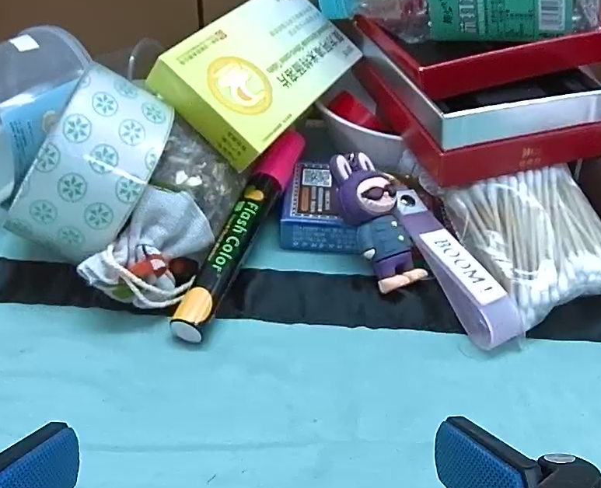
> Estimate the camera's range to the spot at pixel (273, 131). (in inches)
10.7 in
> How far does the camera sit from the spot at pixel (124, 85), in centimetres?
24.6 cm
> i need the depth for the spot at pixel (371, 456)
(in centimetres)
19.9 cm
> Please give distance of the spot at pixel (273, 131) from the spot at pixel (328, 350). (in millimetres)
106 mm
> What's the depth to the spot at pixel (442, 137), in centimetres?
25.0 cm
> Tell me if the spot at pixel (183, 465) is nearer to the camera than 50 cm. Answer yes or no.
yes
